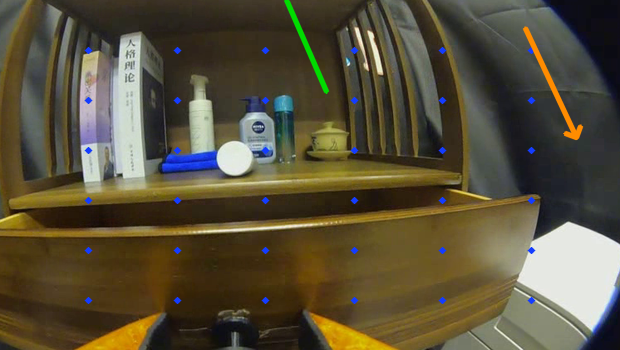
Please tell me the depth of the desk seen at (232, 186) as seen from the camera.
9.3 in or so.
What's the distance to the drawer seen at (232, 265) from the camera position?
Roughly 4.8 in.
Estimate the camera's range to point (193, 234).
4.5 in.
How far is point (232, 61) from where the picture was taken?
21.8 in, roughly.
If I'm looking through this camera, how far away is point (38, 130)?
About 20.0 in.
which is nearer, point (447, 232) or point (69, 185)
I'd say point (447, 232).
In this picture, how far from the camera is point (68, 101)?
Its depth is about 11.6 in.
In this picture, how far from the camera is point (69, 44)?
10.8 in.
